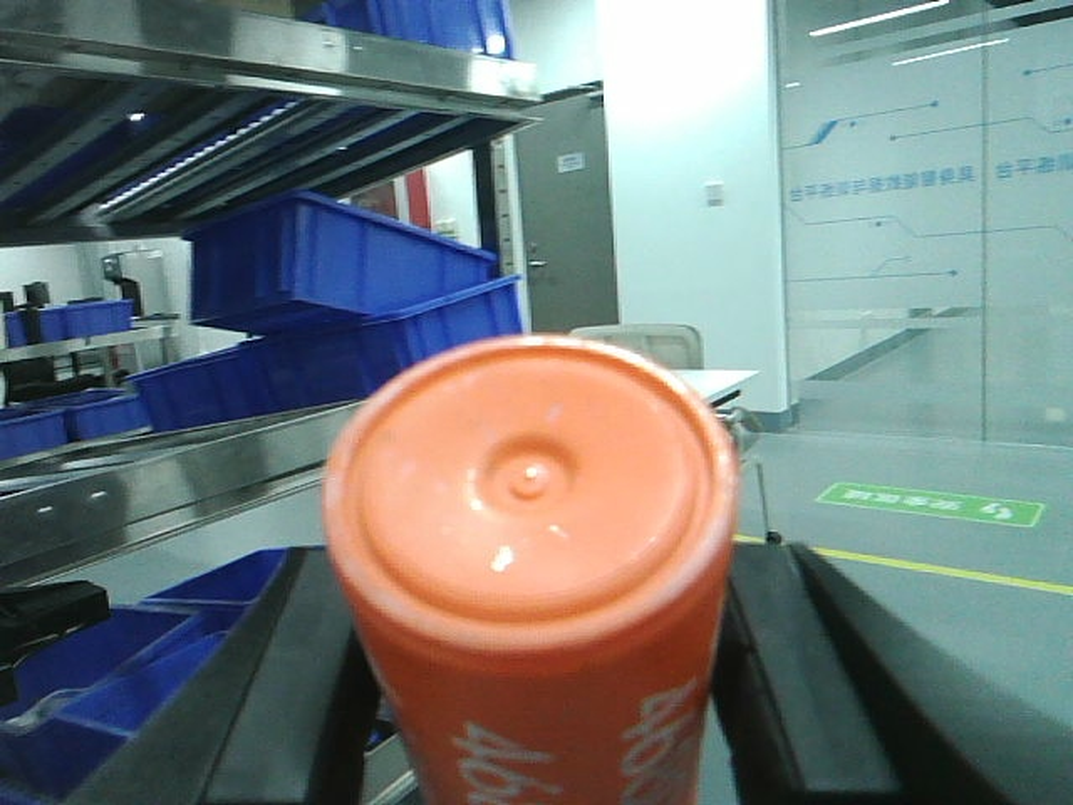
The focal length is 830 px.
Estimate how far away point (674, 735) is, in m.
0.088
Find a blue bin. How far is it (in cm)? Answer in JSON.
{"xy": [299, 259], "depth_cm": 126.6}
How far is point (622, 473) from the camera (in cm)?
8.4
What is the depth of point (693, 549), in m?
0.078
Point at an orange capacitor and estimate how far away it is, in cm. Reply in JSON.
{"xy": [530, 495], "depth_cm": 8.4}
